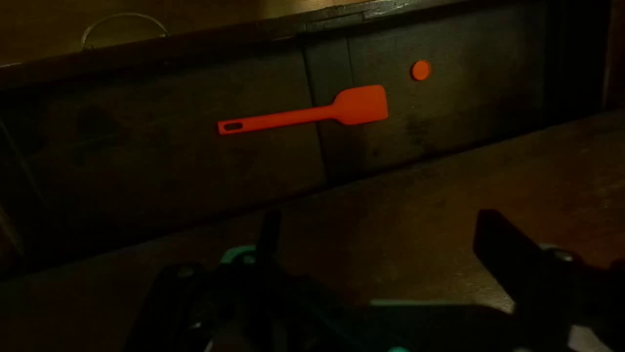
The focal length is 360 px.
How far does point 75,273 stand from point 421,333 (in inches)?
16.83

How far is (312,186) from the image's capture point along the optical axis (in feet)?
1.940

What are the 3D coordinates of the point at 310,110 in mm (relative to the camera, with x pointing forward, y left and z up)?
(549, 5, 104)

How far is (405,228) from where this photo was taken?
444mm

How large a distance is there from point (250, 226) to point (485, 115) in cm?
47.4

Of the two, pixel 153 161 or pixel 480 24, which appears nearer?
pixel 153 161

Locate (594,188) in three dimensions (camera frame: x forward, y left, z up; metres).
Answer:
(0.493, -0.385, -0.014)

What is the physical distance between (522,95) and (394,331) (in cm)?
70.7

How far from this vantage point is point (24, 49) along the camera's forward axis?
1.393 ft

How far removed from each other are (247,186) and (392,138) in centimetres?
25.6

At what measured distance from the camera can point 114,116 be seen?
479 mm

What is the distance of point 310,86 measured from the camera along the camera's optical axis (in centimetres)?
54.2

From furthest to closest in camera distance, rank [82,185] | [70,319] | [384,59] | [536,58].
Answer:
[536,58], [384,59], [82,185], [70,319]

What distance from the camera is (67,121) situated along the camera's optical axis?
467mm

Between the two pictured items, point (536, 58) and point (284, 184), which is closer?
point (284, 184)

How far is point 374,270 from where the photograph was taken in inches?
16.50

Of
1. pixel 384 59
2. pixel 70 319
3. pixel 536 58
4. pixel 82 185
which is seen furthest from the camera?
pixel 536 58

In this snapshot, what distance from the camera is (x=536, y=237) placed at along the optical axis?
0.454m

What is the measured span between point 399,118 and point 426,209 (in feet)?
0.658

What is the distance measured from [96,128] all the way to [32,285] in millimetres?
203

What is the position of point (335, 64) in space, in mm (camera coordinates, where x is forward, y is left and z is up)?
(541, -32, 171)

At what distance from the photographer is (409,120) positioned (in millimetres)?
606
